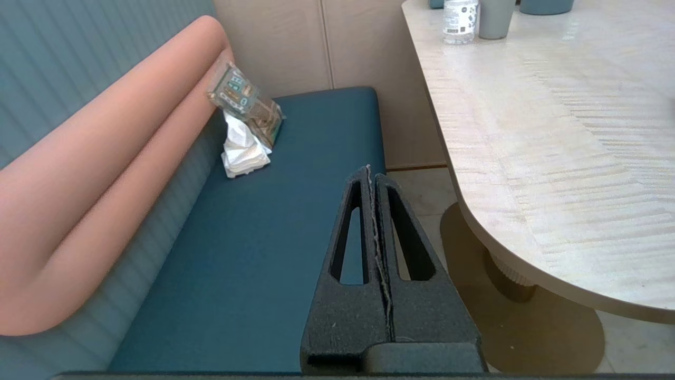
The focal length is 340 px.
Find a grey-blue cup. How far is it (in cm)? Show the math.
Position in the image: (493, 17)
Edge pixels: (479, 18), (510, 20)
Size in pixels = sqrt((510 - 479)^2 + (20 - 18)^2) = 31 px
Physical size: about 6.5 cm
Distance = focal length * physical size / size in pixels = 340 * 6.5 / 31 = 71.3 cm
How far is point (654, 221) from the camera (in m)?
0.324
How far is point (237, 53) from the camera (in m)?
1.341
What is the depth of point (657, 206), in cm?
33.8
